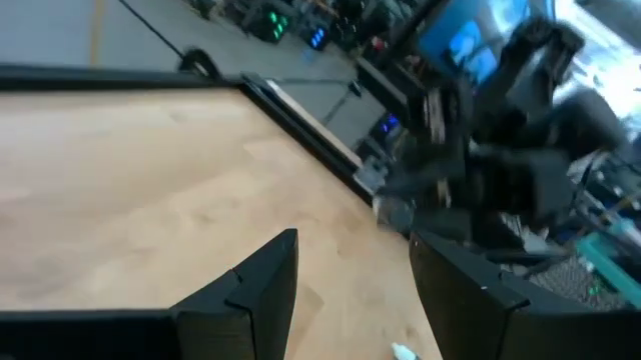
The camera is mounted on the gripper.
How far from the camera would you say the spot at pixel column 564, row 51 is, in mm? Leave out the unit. 406
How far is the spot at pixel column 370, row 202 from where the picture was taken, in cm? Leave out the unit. 59.8
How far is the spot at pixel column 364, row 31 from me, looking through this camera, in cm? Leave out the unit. 560.1
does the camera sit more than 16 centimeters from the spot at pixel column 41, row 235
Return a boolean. True
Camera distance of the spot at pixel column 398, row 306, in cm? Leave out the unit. 42.6
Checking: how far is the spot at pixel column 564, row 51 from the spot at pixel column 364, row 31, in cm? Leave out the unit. 576.7
